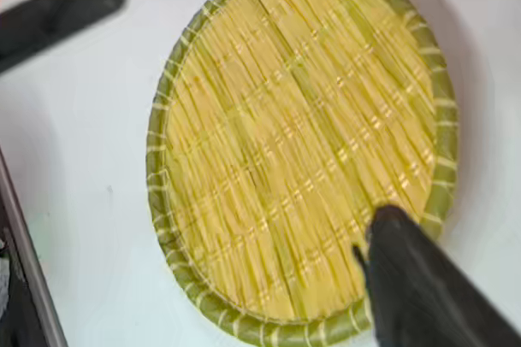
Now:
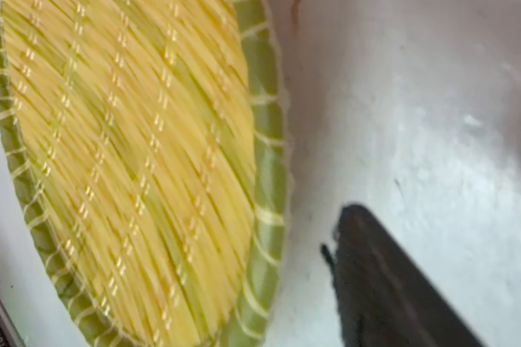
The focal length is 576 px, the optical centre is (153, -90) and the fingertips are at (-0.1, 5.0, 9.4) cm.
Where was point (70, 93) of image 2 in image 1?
[226, 126]
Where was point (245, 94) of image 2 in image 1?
[410, 209]
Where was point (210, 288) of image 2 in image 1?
[316, 294]
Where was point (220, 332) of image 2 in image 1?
[322, 320]
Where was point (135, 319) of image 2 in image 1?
[229, 286]
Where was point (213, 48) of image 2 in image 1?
[391, 173]
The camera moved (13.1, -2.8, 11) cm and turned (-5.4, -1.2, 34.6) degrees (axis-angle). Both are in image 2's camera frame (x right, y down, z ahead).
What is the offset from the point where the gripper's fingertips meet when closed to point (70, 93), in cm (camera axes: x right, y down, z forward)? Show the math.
In image 1: (226, 126)
Lens distortion: small
Without the rotation = (226, 126) rotated by (5.4, 1.2, -34.6) degrees = (328, -11)
Parallax in x = 328 - 70 = 258 px
Pixels from centre = 328 - 153 = 175 px
Depth = (focal length * move right - pixels from centre * move ahead) / parallax = (576 * 13.1 - 175 * 11) / 258 = (7545.6 - 1925) / 258 = 5620.6 / 258 = 21.8 cm
Right of the camera: about -3.1 cm
Down from the camera: about 6.5 cm
Offset = (right, down, depth) - fingertips = (-3.1, 6.5, 21.8) - (-0.1, 5.0, 9.4) = (-3.0, 1.5, 12.4) cm
Between the fingers? no
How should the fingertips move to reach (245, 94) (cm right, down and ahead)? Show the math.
In image 1: (410, 209)
Lens distortion: small
Without the rotation = (410, 209) rotated by (5.4, 1.2, -34.6) degrees = (523, -46)
Parallax in x = 523 - 245 = 278 px
Pixels from centre = 523 - 153 = 370 px
Depth = (focal length * move right - pixels from centre * move ahead) / parallax = (576 * 13.1 - 370 * 11) / 278 = (7545.6 - 4070) / 278 = 3475.6 / 278 = 12.5 cm
Right of the camera: about 2.0 cm
Down from the camera: about 3.8 cm
Offset = (right, down, depth) - fingertips = (2.0, 3.8, 12.5) - (-0.1, 5.0, 9.4) = (2.1, -1.2, 3.1) cm
Between the fingers? no
